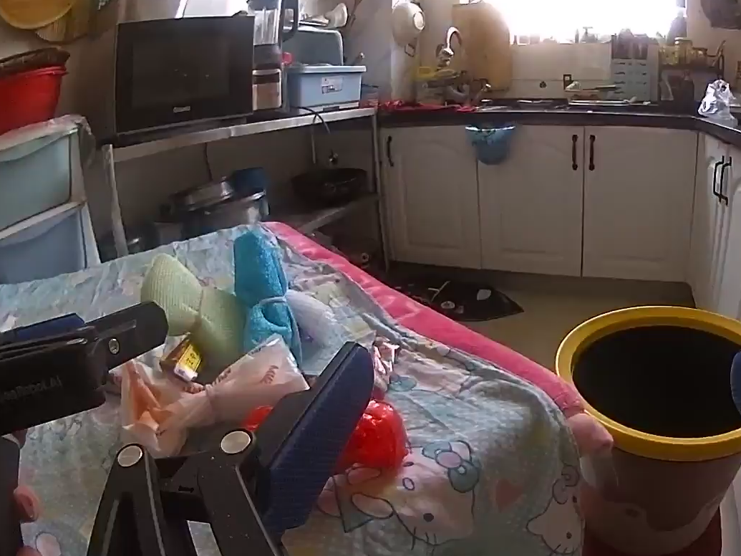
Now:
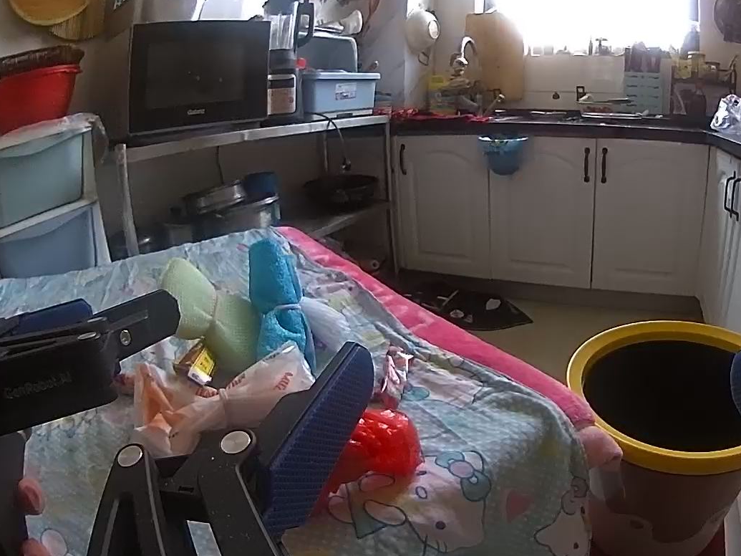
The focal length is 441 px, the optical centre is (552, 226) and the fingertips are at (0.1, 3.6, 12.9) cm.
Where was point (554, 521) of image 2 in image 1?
[546, 510]
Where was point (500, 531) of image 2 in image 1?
[491, 521]
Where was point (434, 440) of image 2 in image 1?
[421, 430]
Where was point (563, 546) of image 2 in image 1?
[556, 535]
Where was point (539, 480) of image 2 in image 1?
[529, 469]
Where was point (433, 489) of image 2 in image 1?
[420, 480]
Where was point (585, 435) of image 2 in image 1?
[575, 422]
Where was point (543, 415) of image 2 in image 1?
[532, 403]
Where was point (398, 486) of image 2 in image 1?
[385, 477]
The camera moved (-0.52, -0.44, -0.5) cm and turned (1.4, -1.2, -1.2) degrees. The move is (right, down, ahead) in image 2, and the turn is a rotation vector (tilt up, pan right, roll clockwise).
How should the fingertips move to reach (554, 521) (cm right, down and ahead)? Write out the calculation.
In image 1: (546, 510)
Lens distortion: too large to triangulate
Estimated depth ≈ 28.8 cm
Right of the camera ≈ 0.1 cm
Down from the camera ≈ 23.0 cm
From the fingertips = (right, down, depth) - fingertips = (0.1, 23.0, 28.8) - (0.1, 3.6, 12.9) = (0.0, 19.4, 15.9) cm
Would closing now pinch that exact spot? no
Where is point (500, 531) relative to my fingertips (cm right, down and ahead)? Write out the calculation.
In image 1: (491, 521)
Lens distortion: too large to triangulate
Estimated depth ≈ 25.8 cm
Right of the camera ≈ -3.7 cm
Down from the camera ≈ 21.7 cm
From the fingertips = (right, down, depth) - fingertips = (-3.7, 21.7, 25.8) - (0.1, 3.6, 12.9) = (-3.8, 18.1, 12.9) cm
Would closing now pinch that exact spot? no
